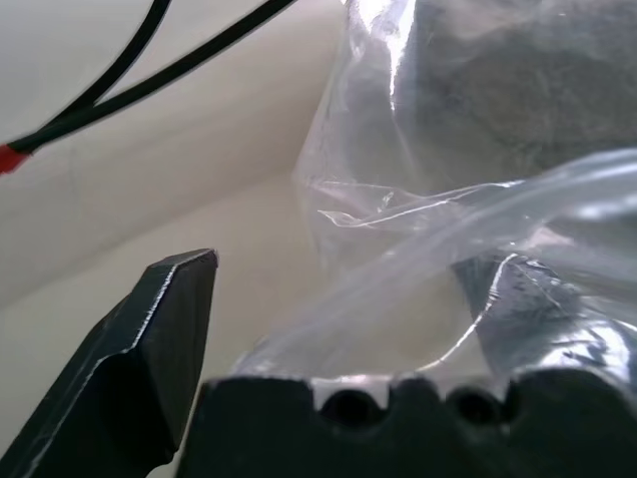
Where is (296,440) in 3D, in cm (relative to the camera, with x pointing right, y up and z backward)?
(-0.2, -2.3, -4.4)

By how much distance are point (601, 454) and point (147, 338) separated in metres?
0.062

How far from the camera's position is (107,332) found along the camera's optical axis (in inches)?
2.44

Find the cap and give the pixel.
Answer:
[518,88]

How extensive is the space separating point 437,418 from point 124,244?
0.459ft

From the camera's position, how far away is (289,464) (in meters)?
0.041

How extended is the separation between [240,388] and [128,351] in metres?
0.021

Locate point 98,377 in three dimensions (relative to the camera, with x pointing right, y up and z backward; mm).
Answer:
(-32, -20, -57)

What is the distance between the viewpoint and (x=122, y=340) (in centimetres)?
6.1

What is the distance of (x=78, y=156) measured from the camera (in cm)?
18.2

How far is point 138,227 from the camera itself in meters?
0.157

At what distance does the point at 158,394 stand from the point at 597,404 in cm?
6.3

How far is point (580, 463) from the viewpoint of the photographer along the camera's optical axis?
4.2 centimetres

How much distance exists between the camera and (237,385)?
0.169ft

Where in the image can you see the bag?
(468, 228)

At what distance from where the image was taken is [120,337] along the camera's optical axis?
2.40 inches
